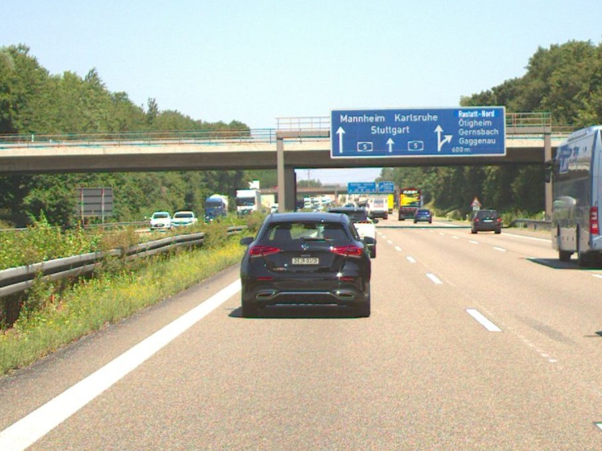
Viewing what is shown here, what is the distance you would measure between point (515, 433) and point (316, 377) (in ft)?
16.2

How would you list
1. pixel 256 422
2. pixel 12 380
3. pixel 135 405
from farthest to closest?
pixel 12 380 > pixel 135 405 > pixel 256 422

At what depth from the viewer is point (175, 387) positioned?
1912cm

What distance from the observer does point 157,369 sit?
21.0 m

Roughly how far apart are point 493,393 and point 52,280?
11804 millimetres

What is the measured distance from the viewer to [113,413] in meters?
16.8

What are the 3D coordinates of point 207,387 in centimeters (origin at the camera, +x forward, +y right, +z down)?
(1906, -79, 136)

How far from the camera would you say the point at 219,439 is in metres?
14.9

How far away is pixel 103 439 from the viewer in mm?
14865

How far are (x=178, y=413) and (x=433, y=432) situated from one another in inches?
89.4

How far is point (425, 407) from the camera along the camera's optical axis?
1736 centimetres

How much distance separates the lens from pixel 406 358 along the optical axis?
2290cm

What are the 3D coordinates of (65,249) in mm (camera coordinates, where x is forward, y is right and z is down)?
(31360, -3240, 323)

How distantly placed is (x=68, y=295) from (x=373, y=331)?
4883 mm

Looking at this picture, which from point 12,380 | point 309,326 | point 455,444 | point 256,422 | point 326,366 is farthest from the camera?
point 309,326

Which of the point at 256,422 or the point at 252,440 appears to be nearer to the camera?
the point at 252,440

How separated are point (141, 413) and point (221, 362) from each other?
5.32 m

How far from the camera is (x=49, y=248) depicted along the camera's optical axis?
95.8 ft

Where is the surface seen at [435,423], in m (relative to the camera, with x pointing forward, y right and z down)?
(15.97, 0.95, 1.39)

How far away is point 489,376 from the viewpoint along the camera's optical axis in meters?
20.3

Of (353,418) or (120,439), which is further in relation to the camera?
(353,418)

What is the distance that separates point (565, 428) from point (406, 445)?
166 centimetres

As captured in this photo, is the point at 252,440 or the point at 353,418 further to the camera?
the point at 353,418
